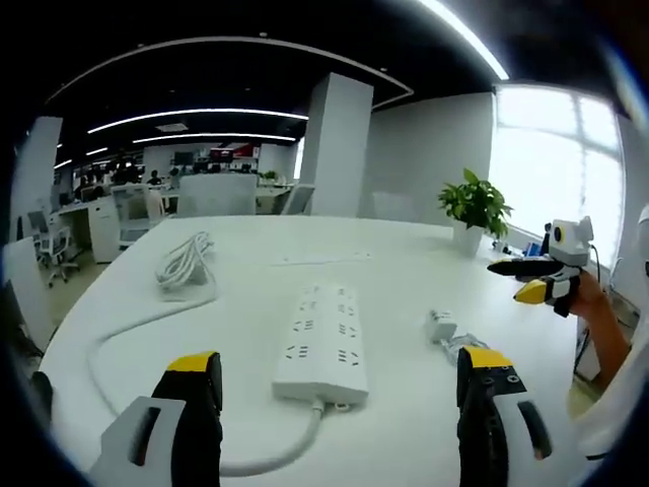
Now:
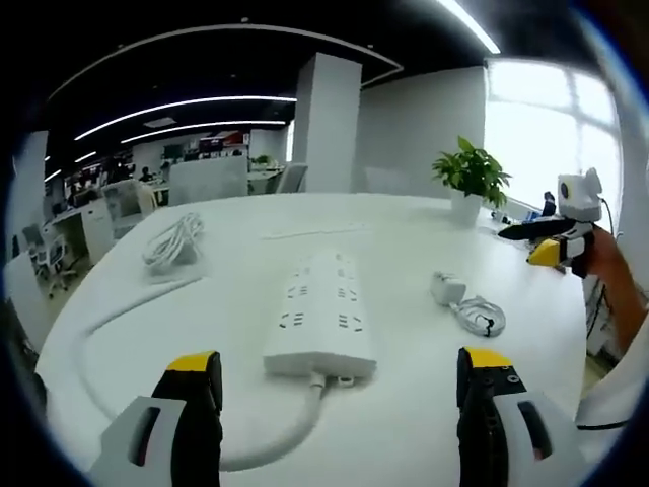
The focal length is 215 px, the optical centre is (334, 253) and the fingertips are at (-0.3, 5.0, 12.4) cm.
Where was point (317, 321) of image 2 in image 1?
[319, 355]
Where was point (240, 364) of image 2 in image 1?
[250, 386]
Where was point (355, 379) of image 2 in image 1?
[350, 406]
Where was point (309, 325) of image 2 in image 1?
[312, 358]
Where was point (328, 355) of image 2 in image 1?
[327, 385]
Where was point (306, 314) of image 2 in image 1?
[310, 347]
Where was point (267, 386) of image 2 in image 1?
[274, 406]
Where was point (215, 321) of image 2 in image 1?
[226, 344]
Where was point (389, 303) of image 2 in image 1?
[385, 338]
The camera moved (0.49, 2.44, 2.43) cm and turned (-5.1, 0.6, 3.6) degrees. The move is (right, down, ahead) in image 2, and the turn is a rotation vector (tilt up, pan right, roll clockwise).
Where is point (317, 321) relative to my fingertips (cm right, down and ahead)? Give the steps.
Same point in image 1: (319, 355)
Lens distortion: too large to triangulate
Estimated depth ~ 17.7 cm
Right of the camera ~ -1.4 cm
Down from the camera ~ 5.8 cm
Offset = (right, down, depth) - fingertips = (-1.4, 5.8, 17.7) - (-0.3, 5.0, 12.4) = (-1.1, 0.8, 5.3) cm
Between the fingers? no
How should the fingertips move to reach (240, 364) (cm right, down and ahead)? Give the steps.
Same point in image 1: (250, 386)
Lens distortion: significant, but it mostly cancels in the depth
With the camera's turn undone = (250, 386) rotated by (5.1, -0.6, -3.6) degrees = (259, 366)
Shift in x = 259 - 240 = 19 px
Pixels from centre = 259 - 334 = -75 px
Depth = (focal length * move right - pixels from centre * move ahead) / shift = (215 * 0.49 - (-75) * 2.43) / 19 = (105.35 - (-182.25)) / 19 = 287.6 / 19 = 15.1 cm
Right of the camera ~ -7.9 cm
Down from the camera ~ 9.4 cm
Offset = (right, down, depth) - fingertips = (-7.9, 9.4, 15.1) - (-0.3, 5.0, 12.4) = (-7.6, 4.4, 2.7) cm
Between the fingers? no
